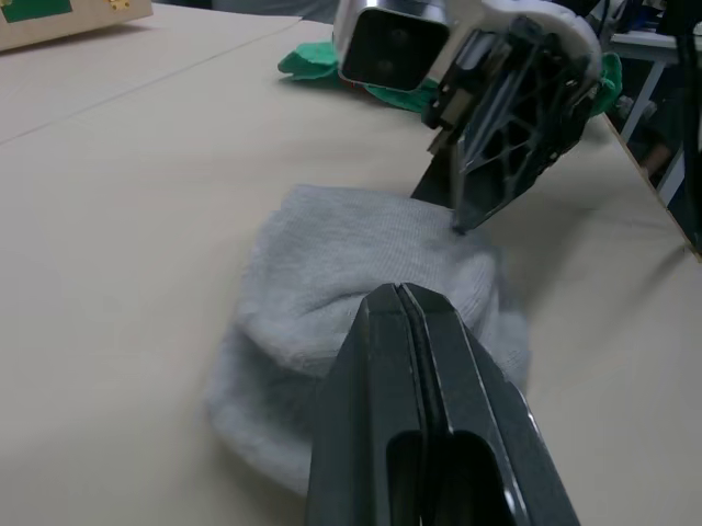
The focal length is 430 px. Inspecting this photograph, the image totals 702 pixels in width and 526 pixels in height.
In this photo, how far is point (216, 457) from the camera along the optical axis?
0.114m

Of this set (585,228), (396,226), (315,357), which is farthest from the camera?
(585,228)

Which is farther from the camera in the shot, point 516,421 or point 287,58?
point 287,58

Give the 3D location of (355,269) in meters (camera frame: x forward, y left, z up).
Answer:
(0.130, -0.001, -0.002)

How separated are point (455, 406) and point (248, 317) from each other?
0.068 meters

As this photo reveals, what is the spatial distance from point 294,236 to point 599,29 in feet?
0.508

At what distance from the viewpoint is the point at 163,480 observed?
0.110 m

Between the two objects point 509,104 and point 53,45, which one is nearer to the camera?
point 509,104

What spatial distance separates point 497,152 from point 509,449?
0.405ft

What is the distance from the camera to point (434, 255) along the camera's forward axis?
0.446 feet

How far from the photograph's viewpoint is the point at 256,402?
0.343 feet

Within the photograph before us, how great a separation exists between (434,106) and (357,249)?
0.318ft

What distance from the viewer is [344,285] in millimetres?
123

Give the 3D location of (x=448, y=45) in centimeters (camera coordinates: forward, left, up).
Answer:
(17.7, -4.0, 9.0)

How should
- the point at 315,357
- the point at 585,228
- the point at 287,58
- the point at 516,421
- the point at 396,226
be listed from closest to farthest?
the point at 516,421, the point at 315,357, the point at 396,226, the point at 585,228, the point at 287,58

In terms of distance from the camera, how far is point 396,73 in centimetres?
18.6

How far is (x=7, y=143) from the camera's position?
27.8 cm

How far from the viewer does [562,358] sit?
0.153 m

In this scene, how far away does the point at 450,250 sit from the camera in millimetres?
138

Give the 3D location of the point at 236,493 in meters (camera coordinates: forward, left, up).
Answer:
(0.107, 0.029, -0.058)

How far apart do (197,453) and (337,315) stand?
54 millimetres

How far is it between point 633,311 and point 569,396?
6.5 cm

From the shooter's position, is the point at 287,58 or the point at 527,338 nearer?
the point at 527,338
